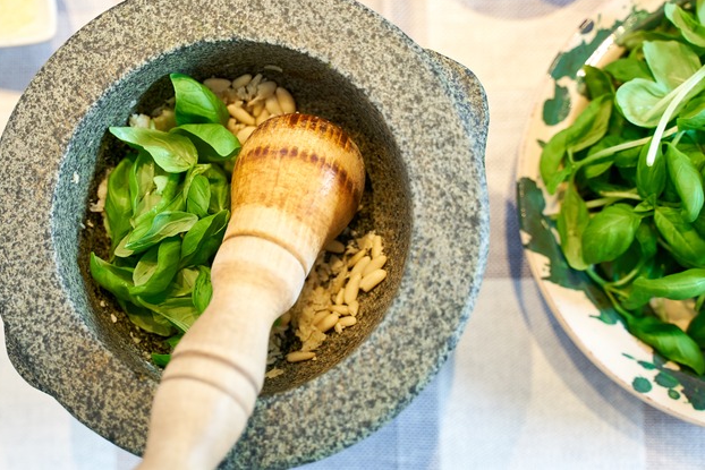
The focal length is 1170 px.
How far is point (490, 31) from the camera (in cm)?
60.0
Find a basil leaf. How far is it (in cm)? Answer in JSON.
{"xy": [574, 139], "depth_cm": 54.3}
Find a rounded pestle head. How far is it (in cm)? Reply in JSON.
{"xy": [296, 184], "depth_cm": 46.5}
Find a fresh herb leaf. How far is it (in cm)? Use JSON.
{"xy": [160, 146], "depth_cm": 48.8}
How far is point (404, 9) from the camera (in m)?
0.605
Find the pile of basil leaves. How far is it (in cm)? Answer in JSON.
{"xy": [169, 214], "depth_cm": 47.2}
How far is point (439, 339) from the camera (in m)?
0.441
